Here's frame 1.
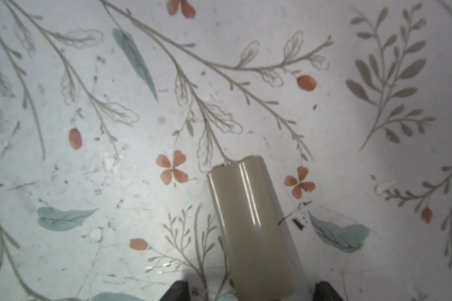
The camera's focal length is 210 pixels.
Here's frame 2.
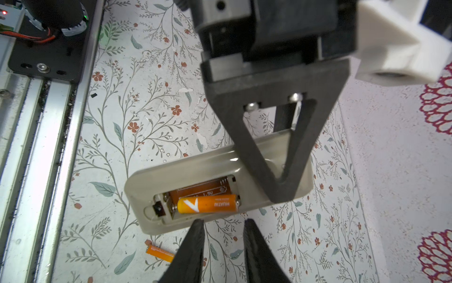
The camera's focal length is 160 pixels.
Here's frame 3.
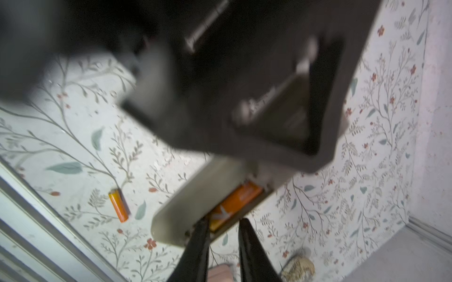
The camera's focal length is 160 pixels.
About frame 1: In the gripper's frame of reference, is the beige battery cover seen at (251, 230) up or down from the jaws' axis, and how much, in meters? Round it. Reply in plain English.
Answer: In the gripper's frame, the beige battery cover seen at (251, 230) sits relative to its pointing line, up or down, at 0.03 m up.
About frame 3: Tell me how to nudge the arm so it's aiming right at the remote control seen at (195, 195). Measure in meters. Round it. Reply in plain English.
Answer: Aiming the tool tip at the remote control seen at (195, 195) without moving forward requires 0.01 m to the left and 0.02 m up.
